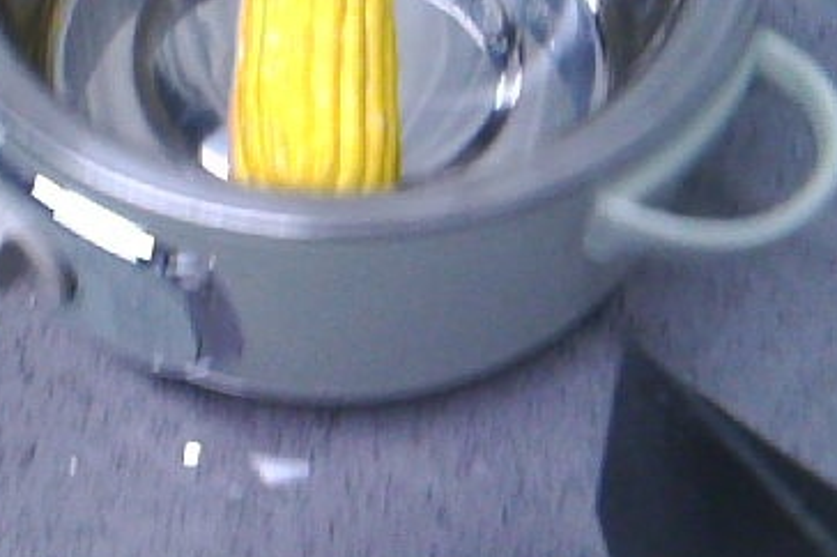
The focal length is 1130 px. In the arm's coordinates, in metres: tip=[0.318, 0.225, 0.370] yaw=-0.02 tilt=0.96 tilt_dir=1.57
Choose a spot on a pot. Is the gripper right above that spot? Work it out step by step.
Pot: at (352, 254)
Where the gripper would land: below the image
Gap right in the image ~ 0.015 m
Gap up in the image ~ 0.091 m
Image right, in the arm's axes = (cos(yaw), sin(yaw)) = (cos(-0.02), sin(-0.02)) = (1.000, -0.020)
Image up, in the arm's axes = (-sin(yaw), cos(yaw)) = (0.020, 1.000)
Move = gap right * image right + gap up * image up = 0.015 * (1.000, -0.020) + 0.091 * (0.020, 1.000) = (0.017, 0.091) m
New position = tip + move = (0.318, 0.225) + (0.017, 0.091) = (0.335, 0.316) m
Distance to move = sqrt(0.017**2 + 0.091**2) = 0.093 m
Lined up (within 0.02 m)? 0.093 >= 0.02, so no
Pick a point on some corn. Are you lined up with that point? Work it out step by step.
Corn: at (323, 1)
Where the gripper would land: below the image
Gap right in the image ~ 0.013 m
Gap up in the image ~ 0.191 m
Image right, in the arm's axes = (cos(yaw), sin(yaw)) = (cos(-0.02), sin(-0.02)) = (1.000, -0.020)
Image up, in the arm's axes = (-sin(yaw), cos(yaw)) = (0.020, 1.000)
Move = gap right * image right + gap up * image up = 0.013 * (1.000, -0.020) + 0.191 * (0.020, 1.000) = (0.017, 0.191) m
New position = tip + move = (0.318, 0.225) + (0.017, 0.191) = (0.335, 0.416) m
Distance to move = sqrt(0.017**2 + 0.191**2) = 0.192 m
Lined up (within 0.02 m)? 0.192 >= 0.02, so no
